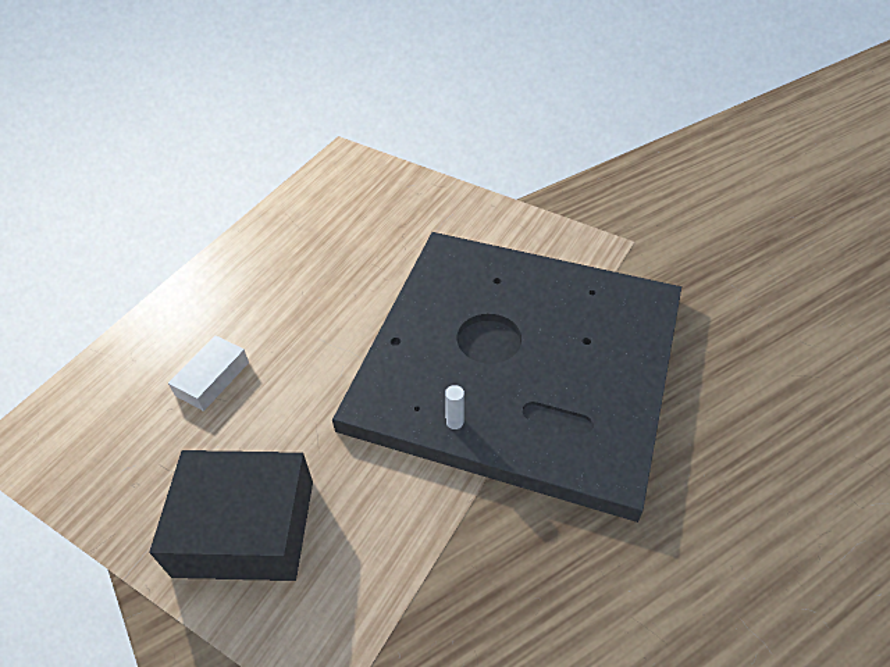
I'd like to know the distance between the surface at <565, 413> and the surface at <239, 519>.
219mm
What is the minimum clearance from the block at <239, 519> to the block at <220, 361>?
55mm
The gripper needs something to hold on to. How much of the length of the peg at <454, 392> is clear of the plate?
34mm
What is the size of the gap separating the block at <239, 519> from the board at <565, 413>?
39mm
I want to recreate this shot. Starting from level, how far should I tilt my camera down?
50 deg
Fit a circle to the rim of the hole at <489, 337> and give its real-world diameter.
48mm
